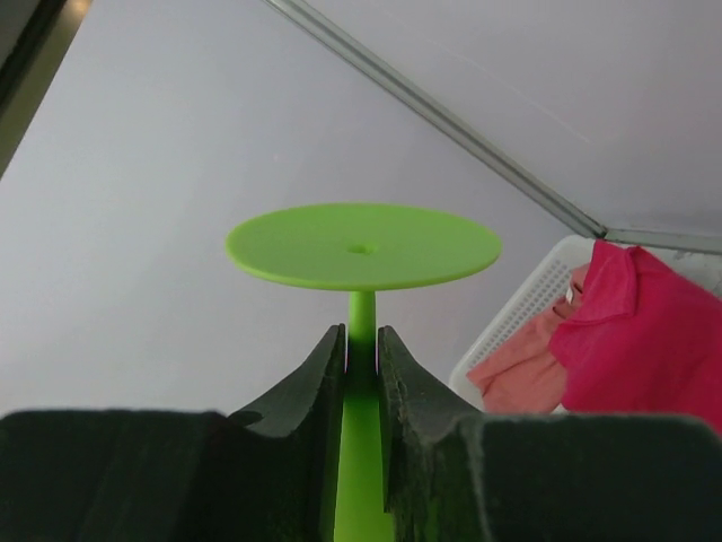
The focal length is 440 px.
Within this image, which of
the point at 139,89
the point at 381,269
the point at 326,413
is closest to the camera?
the point at 326,413

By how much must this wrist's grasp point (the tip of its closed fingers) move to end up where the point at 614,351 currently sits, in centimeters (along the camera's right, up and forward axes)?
(29.5, -7.1, 36.8)

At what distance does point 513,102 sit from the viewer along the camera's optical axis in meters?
0.603

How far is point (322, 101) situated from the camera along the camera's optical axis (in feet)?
2.467

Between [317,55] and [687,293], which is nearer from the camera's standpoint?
[687,293]

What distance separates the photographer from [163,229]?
0.746 meters

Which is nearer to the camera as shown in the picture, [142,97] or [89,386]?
[142,97]

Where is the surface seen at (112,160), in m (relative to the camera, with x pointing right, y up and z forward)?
(-0.413, 0.188, 0.714)

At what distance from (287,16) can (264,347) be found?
1.854 ft

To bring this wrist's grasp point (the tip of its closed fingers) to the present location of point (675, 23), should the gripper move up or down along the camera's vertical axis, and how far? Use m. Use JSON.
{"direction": "up", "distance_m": 0.220}

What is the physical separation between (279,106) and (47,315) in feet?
1.731

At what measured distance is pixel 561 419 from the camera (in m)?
0.033

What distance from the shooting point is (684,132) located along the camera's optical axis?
45.8 centimetres

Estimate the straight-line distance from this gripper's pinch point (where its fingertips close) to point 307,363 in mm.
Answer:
46

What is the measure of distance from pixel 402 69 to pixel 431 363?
53.5 cm

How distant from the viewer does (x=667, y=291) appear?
50.1cm

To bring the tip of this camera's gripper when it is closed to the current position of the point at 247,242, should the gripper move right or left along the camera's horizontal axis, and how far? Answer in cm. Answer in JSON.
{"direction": "left", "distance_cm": 3.0}

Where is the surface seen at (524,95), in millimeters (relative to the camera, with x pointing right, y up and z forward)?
(207, 235, 572)

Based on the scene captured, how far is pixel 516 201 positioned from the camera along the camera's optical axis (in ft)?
2.758

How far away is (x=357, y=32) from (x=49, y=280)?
2.121ft

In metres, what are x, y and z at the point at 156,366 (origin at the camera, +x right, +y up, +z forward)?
(-0.373, -0.161, 0.784)

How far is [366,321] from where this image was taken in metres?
0.127

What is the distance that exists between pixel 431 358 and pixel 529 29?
0.592 meters

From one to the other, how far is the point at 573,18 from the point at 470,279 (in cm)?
51.4

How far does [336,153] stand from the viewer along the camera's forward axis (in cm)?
77.1

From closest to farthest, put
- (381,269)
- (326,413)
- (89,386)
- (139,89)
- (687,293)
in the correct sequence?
(326,413)
(381,269)
(687,293)
(139,89)
(89,386)
